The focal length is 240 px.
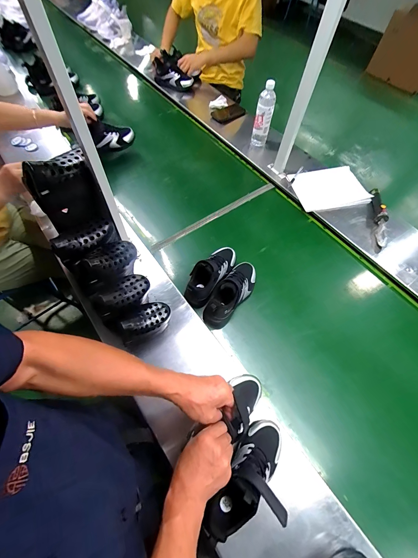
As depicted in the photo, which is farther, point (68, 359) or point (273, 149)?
point (273, 149)

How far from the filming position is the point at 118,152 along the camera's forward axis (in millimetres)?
989

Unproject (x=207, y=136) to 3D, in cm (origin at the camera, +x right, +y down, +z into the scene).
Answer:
(-0.7, -66.6, 113.1)

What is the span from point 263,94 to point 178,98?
638 millimetres

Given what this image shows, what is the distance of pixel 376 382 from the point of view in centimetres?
60.3

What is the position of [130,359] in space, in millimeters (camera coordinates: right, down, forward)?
(-120, 123, 370)

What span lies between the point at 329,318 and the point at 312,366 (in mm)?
151

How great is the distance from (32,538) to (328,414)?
58.3cm

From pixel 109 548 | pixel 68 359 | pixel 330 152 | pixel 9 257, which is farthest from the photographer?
pixel 330 152

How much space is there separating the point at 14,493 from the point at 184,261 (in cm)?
62.9

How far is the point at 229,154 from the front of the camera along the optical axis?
105.4 cm

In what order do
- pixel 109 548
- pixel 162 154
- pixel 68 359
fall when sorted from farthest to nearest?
pixel 162 154 → pixel 68 359 → pixel 109 548

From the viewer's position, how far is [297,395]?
0.60 metres

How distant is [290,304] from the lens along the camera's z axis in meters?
0.72

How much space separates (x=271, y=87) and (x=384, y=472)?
3.755 ft

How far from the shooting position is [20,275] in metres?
0.93

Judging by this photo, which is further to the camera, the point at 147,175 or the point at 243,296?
the point at 147,175

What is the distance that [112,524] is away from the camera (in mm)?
261

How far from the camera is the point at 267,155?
103.1cm

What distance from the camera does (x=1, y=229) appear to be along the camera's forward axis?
0.86m

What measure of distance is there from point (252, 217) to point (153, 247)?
36.3cm

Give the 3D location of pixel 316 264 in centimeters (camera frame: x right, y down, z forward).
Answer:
(35.5, -4.8, 79.9)

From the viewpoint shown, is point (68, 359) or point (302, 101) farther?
point (302, 101)
